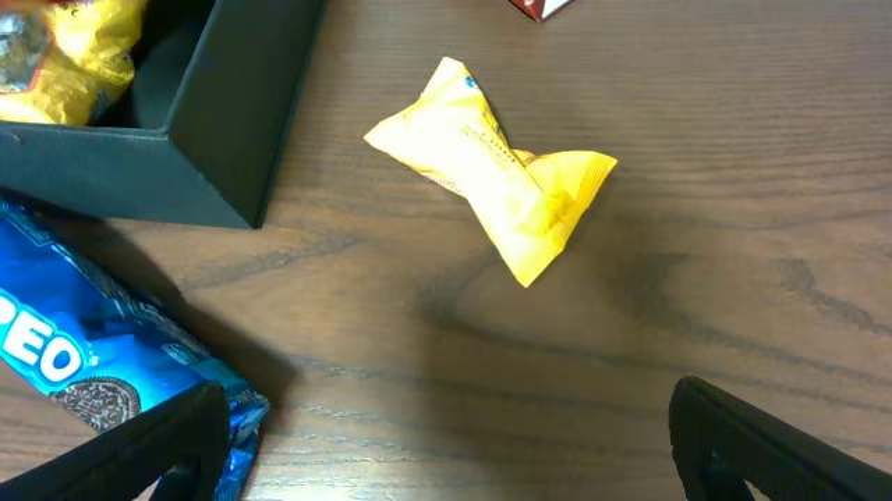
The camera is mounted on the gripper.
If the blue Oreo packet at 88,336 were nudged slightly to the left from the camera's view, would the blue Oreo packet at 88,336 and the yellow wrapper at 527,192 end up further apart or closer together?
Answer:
further apart
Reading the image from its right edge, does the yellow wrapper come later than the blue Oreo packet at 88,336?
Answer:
no
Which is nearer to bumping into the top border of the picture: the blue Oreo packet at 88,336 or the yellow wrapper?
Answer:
the yellow wrapper
